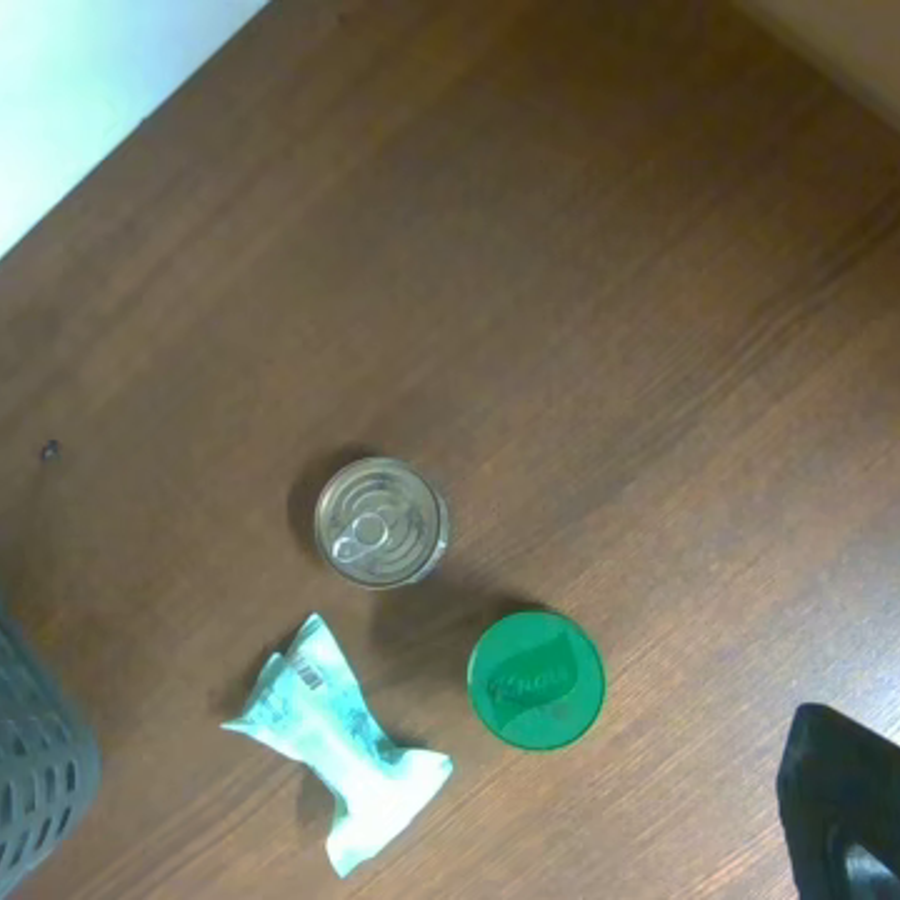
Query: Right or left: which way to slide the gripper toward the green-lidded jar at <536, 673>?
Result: Right
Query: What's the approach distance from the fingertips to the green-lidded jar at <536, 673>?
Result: 0.237 m
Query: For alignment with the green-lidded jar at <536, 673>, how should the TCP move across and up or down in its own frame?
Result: 0.075 m to the right, then 0.188 m down
